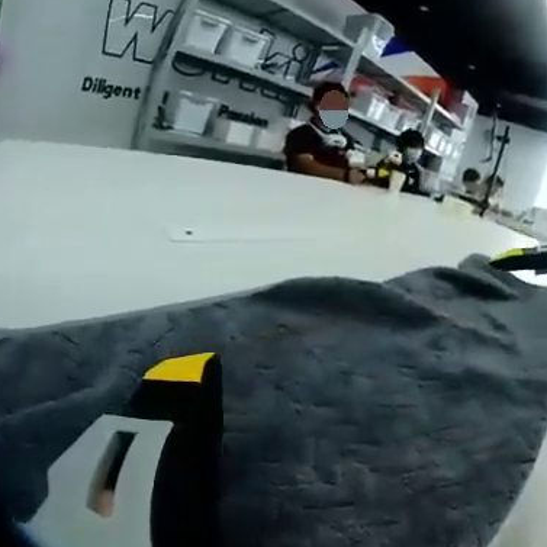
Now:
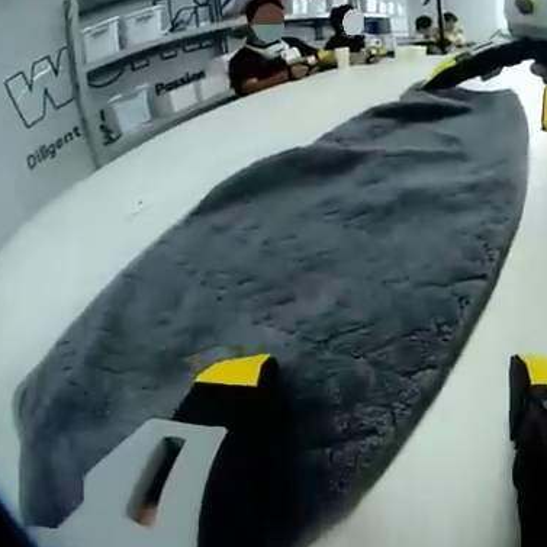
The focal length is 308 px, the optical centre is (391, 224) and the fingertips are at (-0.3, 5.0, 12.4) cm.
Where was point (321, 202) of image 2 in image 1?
[396, 351]
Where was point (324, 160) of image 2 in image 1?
[400, 309]
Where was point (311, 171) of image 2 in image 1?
[386, 314]
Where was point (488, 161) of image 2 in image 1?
[535, 361]
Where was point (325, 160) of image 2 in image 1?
[401, 309]
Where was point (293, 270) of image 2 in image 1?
[375, 414]
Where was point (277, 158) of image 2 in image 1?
[357, 286]
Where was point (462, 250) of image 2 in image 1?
[522, 440]
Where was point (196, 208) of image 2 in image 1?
[265, 291]
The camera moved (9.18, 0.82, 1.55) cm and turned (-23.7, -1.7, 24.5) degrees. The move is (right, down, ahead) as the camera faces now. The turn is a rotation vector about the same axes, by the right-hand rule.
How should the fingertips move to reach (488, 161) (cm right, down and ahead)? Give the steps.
Same point in image 1: (535, 361)
Lens distortion: too large to triangulate
Estimated depth ~ 28.9 cm
Right of the camera ~ 9.6 cm
Down from the camera ~ -6.2 cm
From the fingertips = (right, down, depth) - fingertips = (9.6, -6.2, 28.9) - (-0.3, 5.0, 12.4) = (9.9, -11.2, 16.5) cm
Between the fingers? no
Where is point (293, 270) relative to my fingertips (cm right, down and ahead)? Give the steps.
Same point in image 1: (375, 414)
Lens distortion: too large to triangulate
Estimated depth ~ 18.5 cm
Right of the camera ~ -6.1 cm
Down from the camera ~ 2.9 cm
From the fingertips = (right, down, depth) - fingertips = (-6.1, 2.9, 18.5) - (-0.3, 5.0, 12.4) = (-5.8, -2.1, 6.1) cm
Between the fingers? no
